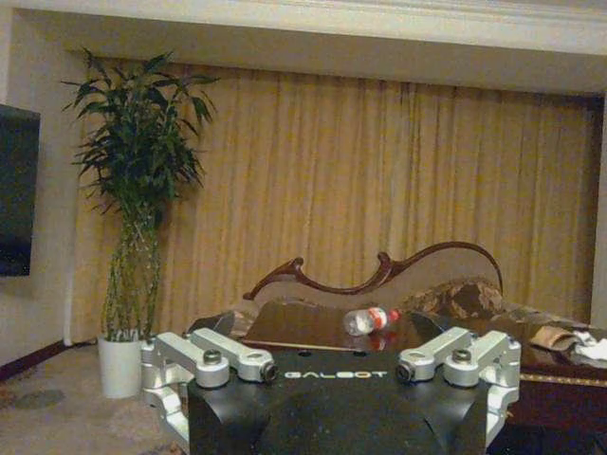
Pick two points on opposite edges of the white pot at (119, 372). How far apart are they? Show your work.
Actual size ≈ 33.9 cm
Edge pixels: (119, 342), (119, 397)
Size in pixels = 397 − 342 = 55 px
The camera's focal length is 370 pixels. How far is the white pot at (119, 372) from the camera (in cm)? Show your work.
Distance from the camera = focal length × actual size ÷ size in pixels = 370 × 33.9 ÷ 55 = 228.1 cm
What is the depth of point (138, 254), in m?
2.36
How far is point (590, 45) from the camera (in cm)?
220.1
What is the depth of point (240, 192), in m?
2.97
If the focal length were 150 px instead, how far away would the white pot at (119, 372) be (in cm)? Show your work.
Distance from the camera = focal length × actual size ÷ size in pixels = 150 × 33.9 ÷ 55 = 92.5 cm
